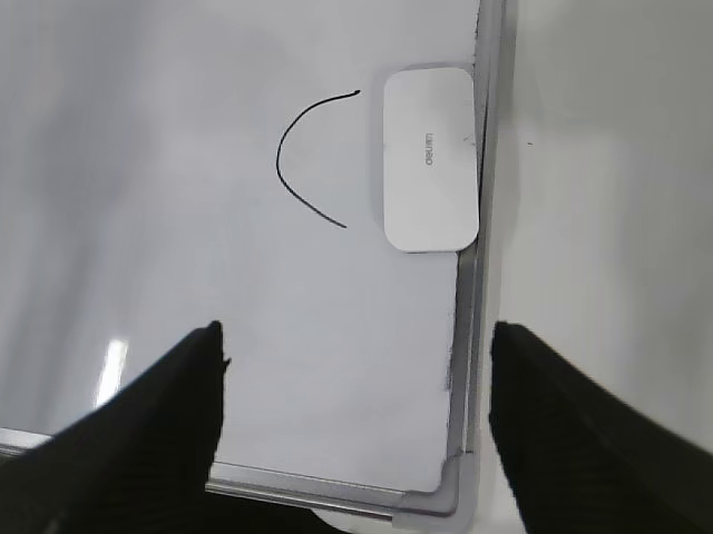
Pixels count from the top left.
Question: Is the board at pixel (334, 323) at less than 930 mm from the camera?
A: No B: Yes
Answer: B

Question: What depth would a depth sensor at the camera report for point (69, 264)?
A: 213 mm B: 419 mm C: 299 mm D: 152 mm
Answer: B

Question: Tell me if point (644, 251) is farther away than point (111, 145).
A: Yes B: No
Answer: B

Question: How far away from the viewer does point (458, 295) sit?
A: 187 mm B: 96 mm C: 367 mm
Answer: C

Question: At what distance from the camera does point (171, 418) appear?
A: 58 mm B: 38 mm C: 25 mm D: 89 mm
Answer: D

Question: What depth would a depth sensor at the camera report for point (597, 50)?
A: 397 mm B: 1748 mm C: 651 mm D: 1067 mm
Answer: A

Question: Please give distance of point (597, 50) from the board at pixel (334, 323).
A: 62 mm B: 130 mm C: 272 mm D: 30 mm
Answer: C

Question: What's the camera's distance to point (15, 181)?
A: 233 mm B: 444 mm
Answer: B

